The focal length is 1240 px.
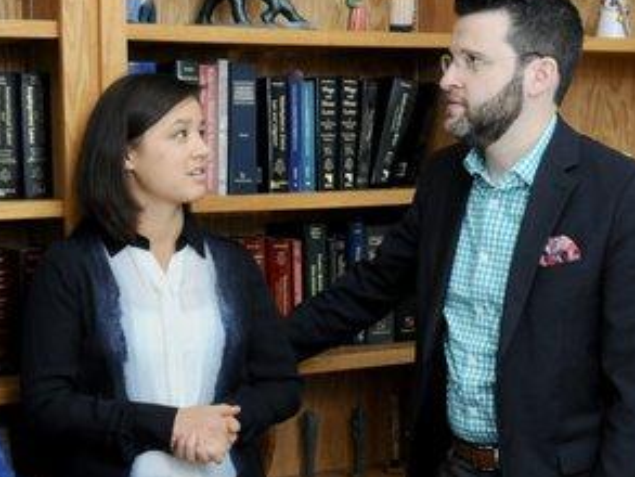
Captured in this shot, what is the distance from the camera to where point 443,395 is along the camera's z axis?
88.5 inches

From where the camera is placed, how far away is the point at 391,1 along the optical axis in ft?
9.58

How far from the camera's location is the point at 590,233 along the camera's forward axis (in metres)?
2.09

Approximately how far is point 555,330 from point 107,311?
2.48 feet

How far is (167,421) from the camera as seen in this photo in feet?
6.71

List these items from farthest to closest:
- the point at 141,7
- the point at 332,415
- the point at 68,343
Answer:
the point at 332,415 > the point at 141,7 > the point at 68,343

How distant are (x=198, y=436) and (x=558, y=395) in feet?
1.97

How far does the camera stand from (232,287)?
7.39 feet

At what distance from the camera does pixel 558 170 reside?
2.14 m

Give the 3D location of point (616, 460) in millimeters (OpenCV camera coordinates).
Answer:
(482, 360, 2046)

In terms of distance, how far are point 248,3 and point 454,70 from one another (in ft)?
2.43

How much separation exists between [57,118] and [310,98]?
1.91ft

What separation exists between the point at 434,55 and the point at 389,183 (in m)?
0.35

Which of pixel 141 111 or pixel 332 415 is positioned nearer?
pixel 141 111

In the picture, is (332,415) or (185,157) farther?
(332,415)

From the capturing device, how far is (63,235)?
2.41 metres

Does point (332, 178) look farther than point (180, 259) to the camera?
Yes

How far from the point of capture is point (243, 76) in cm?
260

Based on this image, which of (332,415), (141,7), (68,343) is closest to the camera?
(68,343)

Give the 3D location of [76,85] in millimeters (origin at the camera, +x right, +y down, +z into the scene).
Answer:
(-458, -292, 2345)

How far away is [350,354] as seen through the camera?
2750 mm

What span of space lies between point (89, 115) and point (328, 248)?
0.70 m

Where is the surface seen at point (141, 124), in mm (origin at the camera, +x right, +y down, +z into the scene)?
(-309, -201, 2178)
